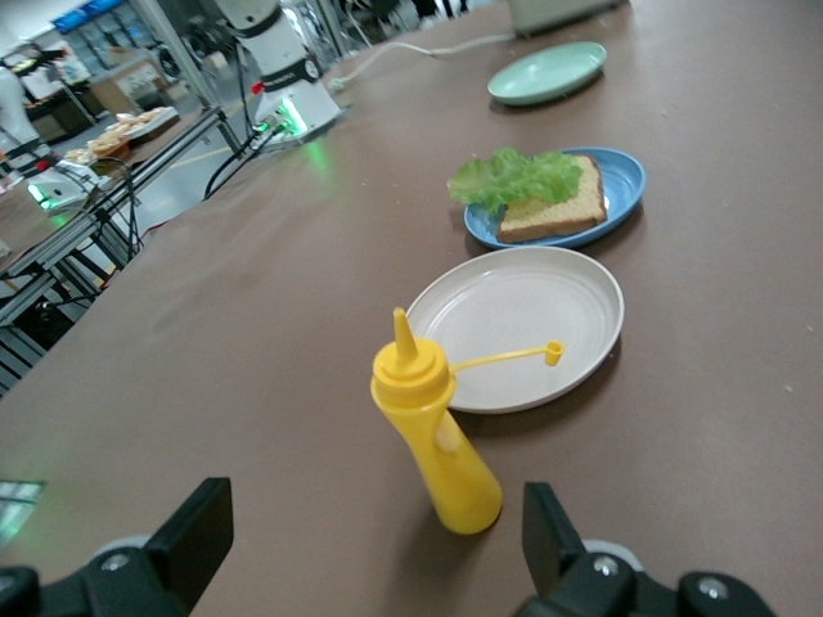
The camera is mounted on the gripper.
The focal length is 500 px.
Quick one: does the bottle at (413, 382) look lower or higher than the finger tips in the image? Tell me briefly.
In the image, the bottle at (413, 382) appears higher than the finger tips.
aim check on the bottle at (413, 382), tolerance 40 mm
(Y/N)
Y
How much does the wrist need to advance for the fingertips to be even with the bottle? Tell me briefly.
78 mm forward.
